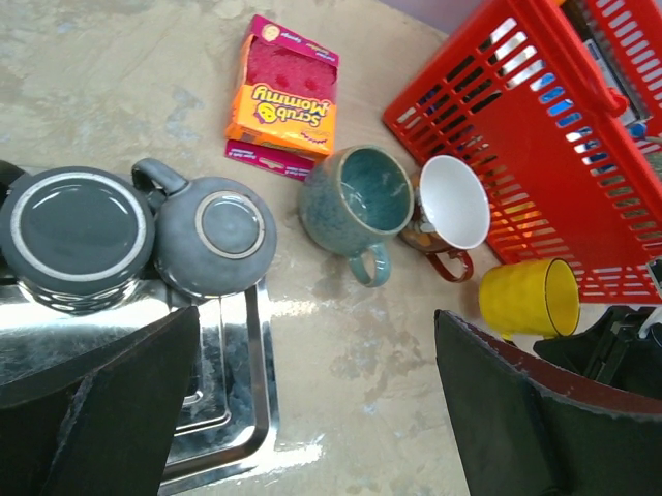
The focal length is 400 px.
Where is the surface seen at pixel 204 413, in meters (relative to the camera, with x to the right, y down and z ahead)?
(-0.114, 0.138, 0.341)

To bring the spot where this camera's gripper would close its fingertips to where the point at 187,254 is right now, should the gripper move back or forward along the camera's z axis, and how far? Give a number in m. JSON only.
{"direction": "forward", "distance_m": 0.136}

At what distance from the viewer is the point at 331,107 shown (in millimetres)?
438

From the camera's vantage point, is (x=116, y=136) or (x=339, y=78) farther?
(x=339, y=78)

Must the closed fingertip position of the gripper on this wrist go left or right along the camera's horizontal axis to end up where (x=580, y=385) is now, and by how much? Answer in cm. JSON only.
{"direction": "right", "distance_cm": 5.7}

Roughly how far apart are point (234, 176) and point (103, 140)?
0.385ft

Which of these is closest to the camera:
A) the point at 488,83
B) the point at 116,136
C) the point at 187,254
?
the point at 187,254

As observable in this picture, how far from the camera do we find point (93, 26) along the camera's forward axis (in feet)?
1.199

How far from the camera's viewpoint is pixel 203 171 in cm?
39.0

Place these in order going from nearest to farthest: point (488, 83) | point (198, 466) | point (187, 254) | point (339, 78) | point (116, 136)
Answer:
point (187, 254), point (198, 466), point (116, 136), point (488, 83), point (339, 78)

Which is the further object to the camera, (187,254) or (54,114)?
(54,114)

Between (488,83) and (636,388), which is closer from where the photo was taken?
(636,388)

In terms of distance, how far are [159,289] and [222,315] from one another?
0.059 metres

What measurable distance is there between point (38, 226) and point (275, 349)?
0.727 ft

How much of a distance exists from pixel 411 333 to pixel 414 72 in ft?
1.254

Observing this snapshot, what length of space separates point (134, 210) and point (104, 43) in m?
0.209

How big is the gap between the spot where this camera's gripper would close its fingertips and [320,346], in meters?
0.276

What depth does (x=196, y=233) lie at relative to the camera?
11.18 inches

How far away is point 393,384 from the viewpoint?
1.482ft

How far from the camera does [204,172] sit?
39.1cm

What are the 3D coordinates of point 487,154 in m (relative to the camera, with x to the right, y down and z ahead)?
(0.176, -0.114, 0.471)

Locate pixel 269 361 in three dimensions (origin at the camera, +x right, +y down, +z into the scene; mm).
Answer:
(-63, 101, 372)

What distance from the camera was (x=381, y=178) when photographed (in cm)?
44.2

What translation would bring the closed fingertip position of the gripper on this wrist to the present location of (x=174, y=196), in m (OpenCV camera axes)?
(-0.112, -0.064, 0.146)

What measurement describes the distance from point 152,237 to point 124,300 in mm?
91

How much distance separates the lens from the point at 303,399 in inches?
15.42

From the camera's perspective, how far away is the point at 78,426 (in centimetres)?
7.8
